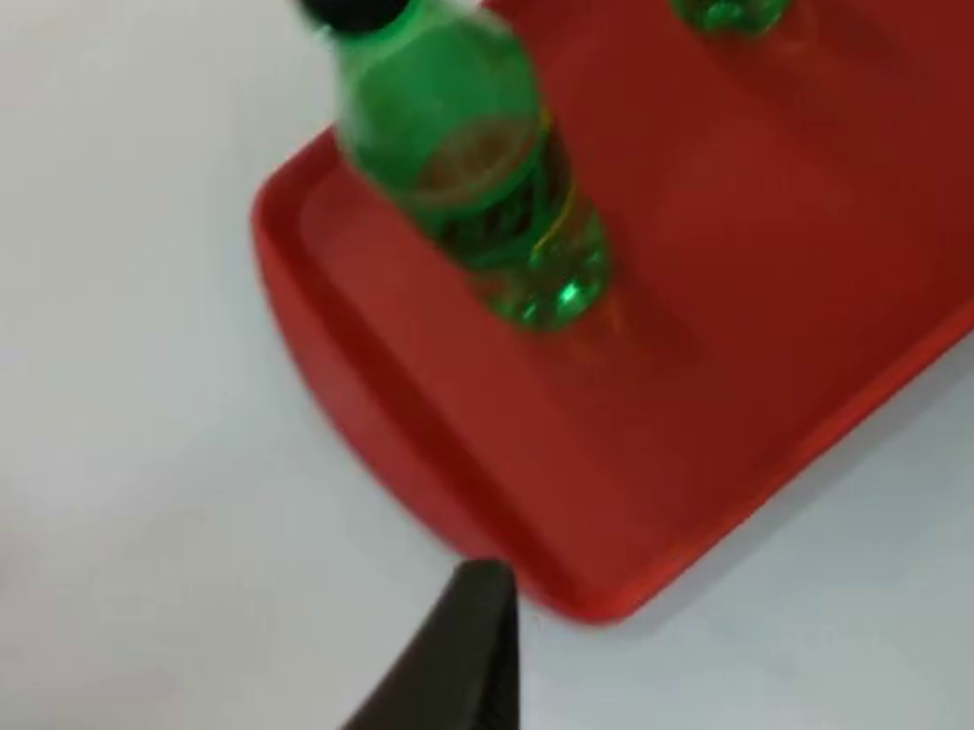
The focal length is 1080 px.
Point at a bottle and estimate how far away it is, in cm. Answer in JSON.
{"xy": [447, 126], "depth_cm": 29.3}
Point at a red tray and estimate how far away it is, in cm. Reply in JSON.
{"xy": [824, 194], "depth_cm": 45.9}
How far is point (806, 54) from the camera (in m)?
0.48
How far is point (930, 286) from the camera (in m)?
0.44
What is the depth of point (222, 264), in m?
0.51
